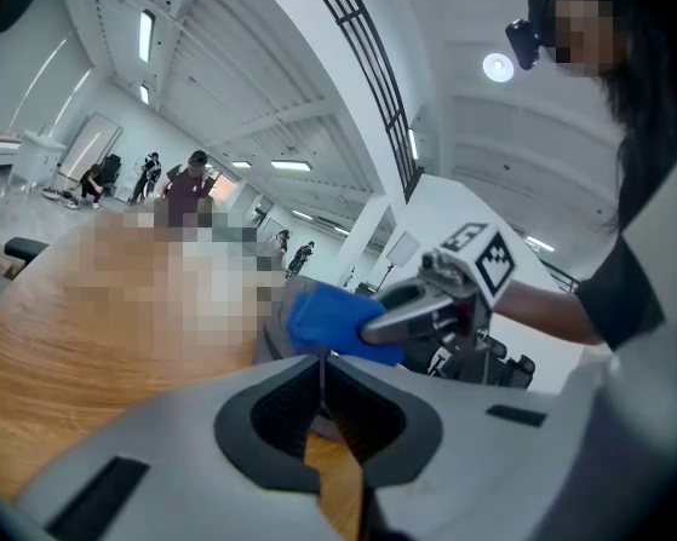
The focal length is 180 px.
### Can you tell how far the point at x=369, y=154 is from the camera? (in meters) A rough figure will do.
2.0

### Is the point at x=330, y=176 more than 2 m from where the picture was taken? Write 1 for yes and 0 for no.
1

### Camera distance of the point at x=432, y=153? (in meters) A rough figure will do.
4.1

### Estimate how far from the lens the point at x=420, y=178 is. (in meters) A rough figure will do.
3.5

### Who's closer to the camera, the point at x=299, y=156 or the point at x=342, y=274?
point at x=342, y=274

### Depth to the point at x=451, y=124, please. (in meters) A rough figure will do.
3.3

